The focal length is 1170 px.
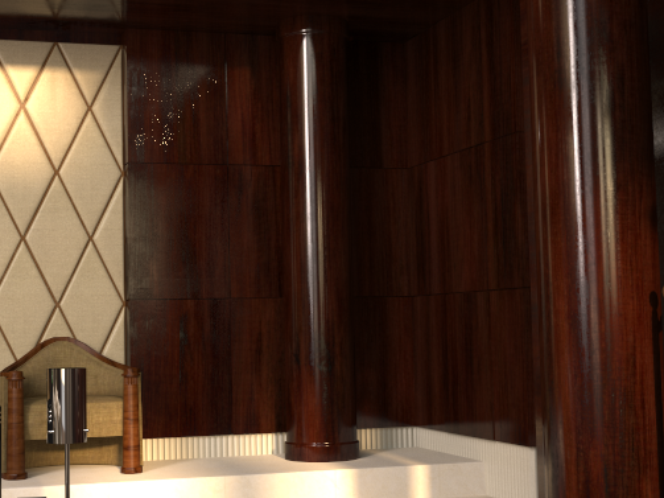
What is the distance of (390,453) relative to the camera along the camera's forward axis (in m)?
5.27

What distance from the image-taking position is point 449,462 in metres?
4.89

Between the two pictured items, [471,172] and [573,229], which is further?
[471,172]

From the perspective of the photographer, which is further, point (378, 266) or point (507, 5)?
point (378, 266)

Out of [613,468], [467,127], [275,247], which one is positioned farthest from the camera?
[275,247]

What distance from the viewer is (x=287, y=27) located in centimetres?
513

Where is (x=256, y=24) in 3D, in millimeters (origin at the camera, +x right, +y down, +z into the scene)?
(-338, -1005, 5221)

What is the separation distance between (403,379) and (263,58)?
1.63 meters

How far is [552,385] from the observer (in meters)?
3.03

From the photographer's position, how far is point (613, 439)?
2.94m

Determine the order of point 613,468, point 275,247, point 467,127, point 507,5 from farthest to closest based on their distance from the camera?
1. point 275,247
2. point 467,127
3. point 507,5
4. point 613,468

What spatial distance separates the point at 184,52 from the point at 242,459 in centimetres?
184

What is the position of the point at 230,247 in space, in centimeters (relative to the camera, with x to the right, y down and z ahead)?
(-46, -1, 529)

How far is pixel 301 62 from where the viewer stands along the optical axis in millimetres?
5094

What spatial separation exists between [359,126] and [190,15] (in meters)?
1.00

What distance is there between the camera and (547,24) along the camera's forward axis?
10.1ft

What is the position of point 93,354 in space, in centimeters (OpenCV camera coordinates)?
(-103, 46, 501)

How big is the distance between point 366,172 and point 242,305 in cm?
88

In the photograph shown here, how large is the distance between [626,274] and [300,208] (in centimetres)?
228

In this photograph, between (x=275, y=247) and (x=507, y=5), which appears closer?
(x=507, y=5)

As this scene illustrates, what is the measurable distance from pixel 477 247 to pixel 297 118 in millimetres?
952

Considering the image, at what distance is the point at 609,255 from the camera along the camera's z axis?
9.73 ft

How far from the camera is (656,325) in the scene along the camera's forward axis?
119 inches
